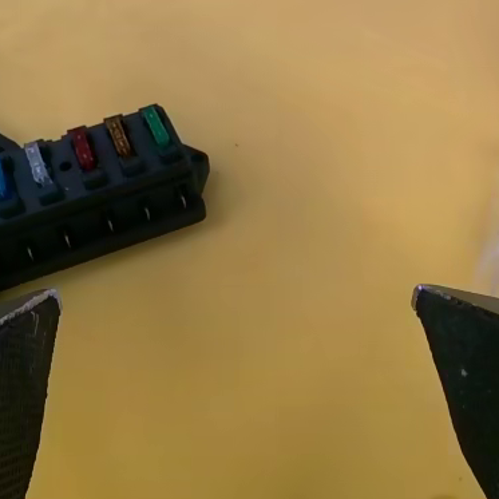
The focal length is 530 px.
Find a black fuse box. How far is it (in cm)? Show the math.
Position in the image: (44, 208)
Edges: (55, 140), (94, 257)
Size in the image = √((94 − 55)² + (257 − 140)²) = 123 px
Real size ≈ 4.9 cm
Distance = focal length × real size ÷ size in the image = 530 × 4.9 ÷ 123 = 21.1 cm
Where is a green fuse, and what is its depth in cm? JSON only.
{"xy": [159, 134], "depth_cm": 20.4}
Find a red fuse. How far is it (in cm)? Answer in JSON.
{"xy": [82, 149], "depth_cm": 20.4}
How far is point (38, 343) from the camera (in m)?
0.091
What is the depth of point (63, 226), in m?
0.202
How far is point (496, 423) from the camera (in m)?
0.077
